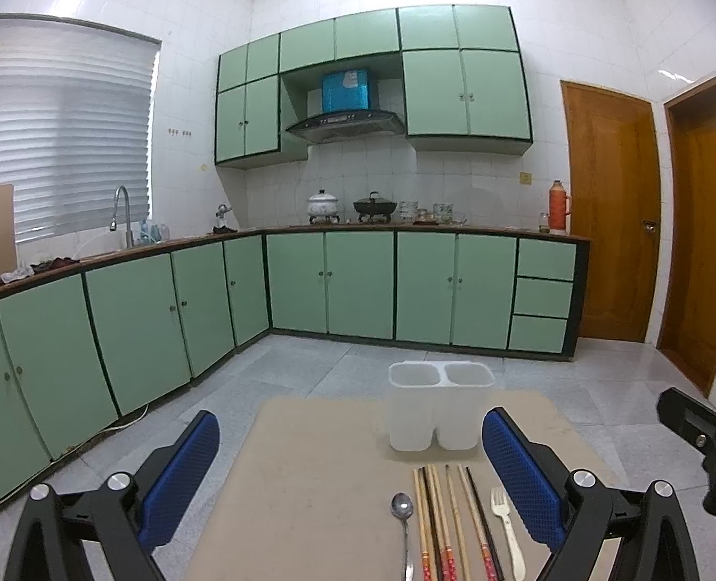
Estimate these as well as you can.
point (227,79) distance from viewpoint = 2.127 metres.
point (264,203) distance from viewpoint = 2.763 metres.
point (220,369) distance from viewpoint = 1.789 metres.
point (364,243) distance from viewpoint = 2.011 metres.
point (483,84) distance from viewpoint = 1.617 metres.
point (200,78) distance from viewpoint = 2.001 metres.
